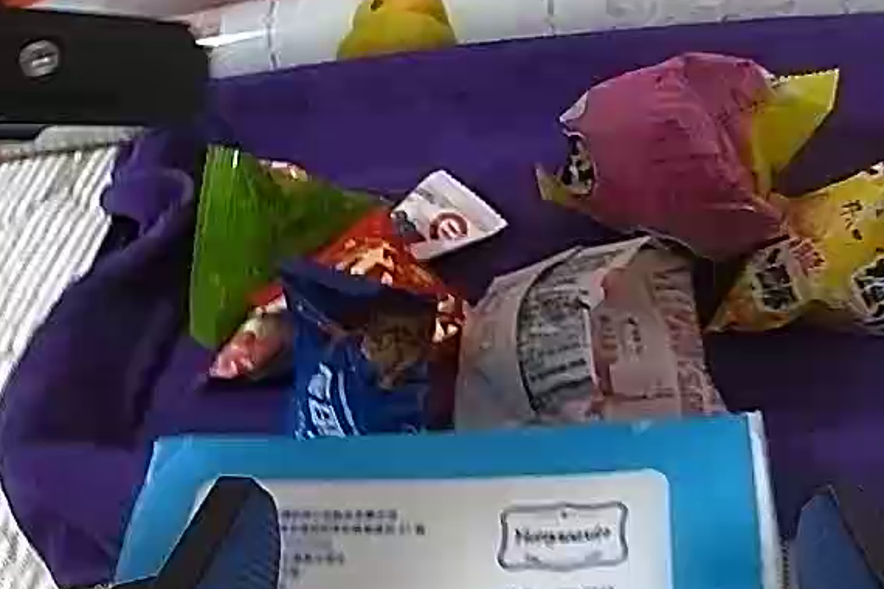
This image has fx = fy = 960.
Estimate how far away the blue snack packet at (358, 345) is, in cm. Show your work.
True size ≈ 4.3 cm
Edges: (293, 350), (433, 341)
Size in pixels = sqrt((433 - 293)^2 + (350 - 341)^2) = 140 px
Distance from the camera = focal length * true size / size in pixels = 960 * 4.3 / 140 = 29.5 cm
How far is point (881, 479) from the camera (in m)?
0.231
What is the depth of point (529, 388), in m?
0.263
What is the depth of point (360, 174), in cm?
39.0
